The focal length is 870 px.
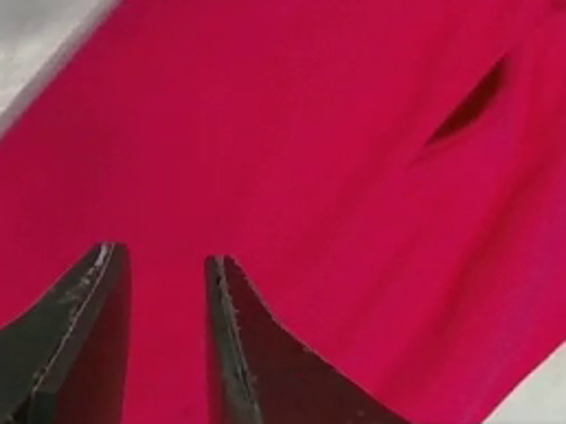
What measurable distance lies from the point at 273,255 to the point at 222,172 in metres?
0.033

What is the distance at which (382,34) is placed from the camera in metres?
0.230

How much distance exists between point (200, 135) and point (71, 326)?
12.3cm

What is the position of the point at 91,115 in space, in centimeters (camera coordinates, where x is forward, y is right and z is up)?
(20.8, -4.7, 2.4)

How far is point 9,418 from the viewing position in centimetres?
7.6

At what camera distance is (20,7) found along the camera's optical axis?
0.628ft

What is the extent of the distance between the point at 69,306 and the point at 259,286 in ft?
0.470

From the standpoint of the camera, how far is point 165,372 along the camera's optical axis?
10.02 inches

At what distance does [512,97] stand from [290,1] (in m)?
0.081

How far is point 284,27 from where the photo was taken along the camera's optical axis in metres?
0.217

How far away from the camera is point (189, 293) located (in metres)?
0.245

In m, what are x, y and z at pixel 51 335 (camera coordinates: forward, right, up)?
(0.101, -0.027, -0.015)

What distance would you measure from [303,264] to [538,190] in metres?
0.082

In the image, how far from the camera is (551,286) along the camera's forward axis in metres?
0.307

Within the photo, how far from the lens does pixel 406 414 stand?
0.305 m

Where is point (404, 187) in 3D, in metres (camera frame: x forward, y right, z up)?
(0.257, 0.035, 0.007)

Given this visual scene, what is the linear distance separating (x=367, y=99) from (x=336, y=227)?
0.128 feet

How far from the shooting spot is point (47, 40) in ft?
0.647
